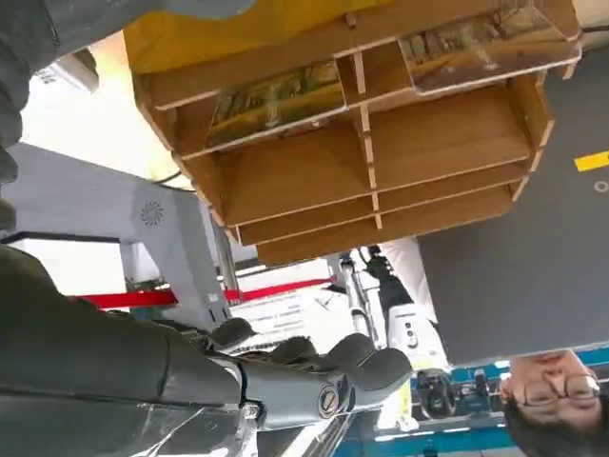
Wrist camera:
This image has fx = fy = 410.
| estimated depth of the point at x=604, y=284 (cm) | 32.6 |
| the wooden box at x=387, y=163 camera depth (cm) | 27.1 |
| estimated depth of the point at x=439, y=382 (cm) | 226.0 |
